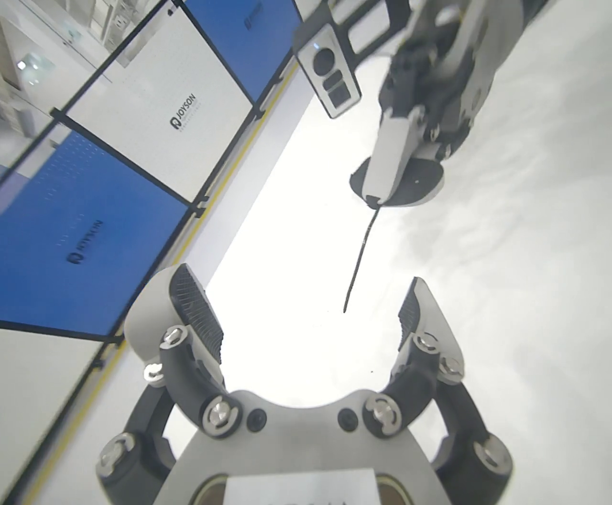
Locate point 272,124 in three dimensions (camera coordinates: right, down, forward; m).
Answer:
(-0.321, -1.489, 2.211)

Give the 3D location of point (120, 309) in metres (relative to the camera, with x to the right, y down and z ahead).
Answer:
(-1.654, 0.373, 1.914)

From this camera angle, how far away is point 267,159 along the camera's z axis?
6.290ft

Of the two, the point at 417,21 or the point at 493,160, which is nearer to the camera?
the point at 417,21

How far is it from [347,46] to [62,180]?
2.255 metres

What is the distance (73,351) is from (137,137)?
71.95 inches

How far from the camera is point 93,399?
1.712m

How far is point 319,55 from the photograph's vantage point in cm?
16.6

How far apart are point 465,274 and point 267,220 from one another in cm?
35.7

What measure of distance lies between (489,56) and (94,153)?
2.367 m

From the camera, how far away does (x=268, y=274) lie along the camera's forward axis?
15.05 inches

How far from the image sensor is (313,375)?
0.857 ft

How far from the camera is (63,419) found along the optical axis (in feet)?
5.607

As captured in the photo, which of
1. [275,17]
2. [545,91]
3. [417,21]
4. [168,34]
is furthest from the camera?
[275,17]

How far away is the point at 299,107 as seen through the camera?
2044mm

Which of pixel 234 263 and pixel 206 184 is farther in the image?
pixel 206 184

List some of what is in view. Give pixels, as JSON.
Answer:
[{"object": "tie", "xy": [352, 284]}]

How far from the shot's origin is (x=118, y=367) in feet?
5.663
